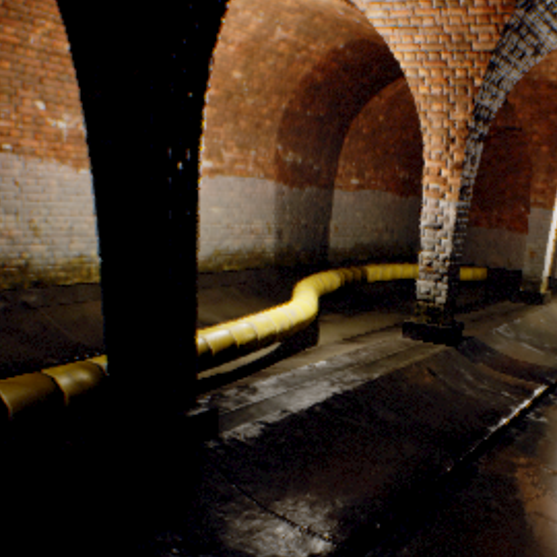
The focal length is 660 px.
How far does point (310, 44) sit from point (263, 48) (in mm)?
948

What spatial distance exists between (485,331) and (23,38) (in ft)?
22.5

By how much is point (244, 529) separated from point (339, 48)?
10334 mm

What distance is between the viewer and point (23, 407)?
5.18 meters

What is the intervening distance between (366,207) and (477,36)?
29.9 feet

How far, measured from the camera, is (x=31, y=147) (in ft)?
31.4

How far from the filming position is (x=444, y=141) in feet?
27.3

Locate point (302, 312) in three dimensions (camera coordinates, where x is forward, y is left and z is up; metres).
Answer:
(9.33, -0.36, -0.50)

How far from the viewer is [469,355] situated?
843 centimetres

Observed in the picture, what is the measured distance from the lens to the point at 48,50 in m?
9.44

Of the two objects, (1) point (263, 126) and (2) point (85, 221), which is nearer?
(2) point (85, 221)

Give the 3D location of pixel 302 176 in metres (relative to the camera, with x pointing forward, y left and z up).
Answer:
(14.37, -0.58, 1.98)

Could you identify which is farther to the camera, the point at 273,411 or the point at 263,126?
the point at 263,126

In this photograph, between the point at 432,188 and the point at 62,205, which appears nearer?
the point at 432,188

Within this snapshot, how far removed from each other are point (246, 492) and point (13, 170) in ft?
20.9

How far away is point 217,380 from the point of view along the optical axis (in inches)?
301

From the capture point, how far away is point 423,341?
861cm

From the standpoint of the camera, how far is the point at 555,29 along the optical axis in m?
8.14

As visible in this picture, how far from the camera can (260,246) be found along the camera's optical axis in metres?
13.5

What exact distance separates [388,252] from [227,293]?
22.8ft

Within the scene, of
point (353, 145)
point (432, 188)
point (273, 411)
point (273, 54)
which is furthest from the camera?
point (353, 145)

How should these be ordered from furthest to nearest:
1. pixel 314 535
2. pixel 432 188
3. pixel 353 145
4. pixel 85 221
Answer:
pixel 353 145 → pixel 85 221 → pixel 432 188 → pixel 314 535

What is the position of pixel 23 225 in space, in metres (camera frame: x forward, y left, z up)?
(9.56, 3.17, 0.56)
